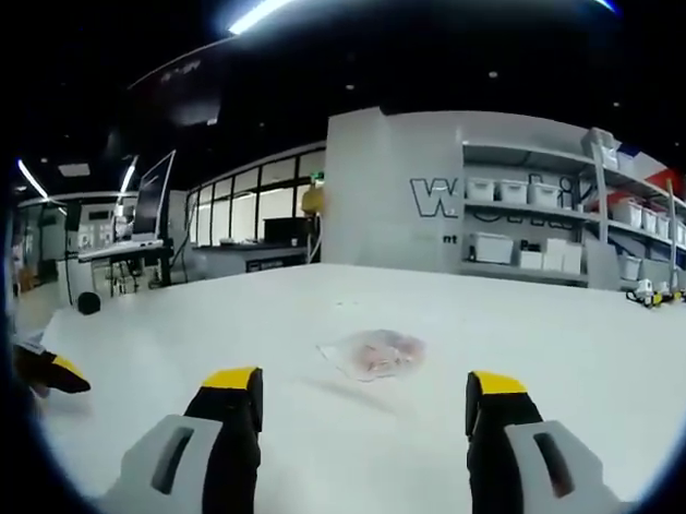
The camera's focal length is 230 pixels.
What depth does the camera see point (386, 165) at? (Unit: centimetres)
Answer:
approximately 266.8 centimetres
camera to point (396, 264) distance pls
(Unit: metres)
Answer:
approximately 2.733 metres
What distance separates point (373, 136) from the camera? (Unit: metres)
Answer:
approximately 2.654 metres
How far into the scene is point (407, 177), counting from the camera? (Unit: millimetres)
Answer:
approximately 2600 millimetres
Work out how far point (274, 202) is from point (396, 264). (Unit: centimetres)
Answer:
approximately 275.5 centimetres
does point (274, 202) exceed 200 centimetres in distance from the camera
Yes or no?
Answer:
yes
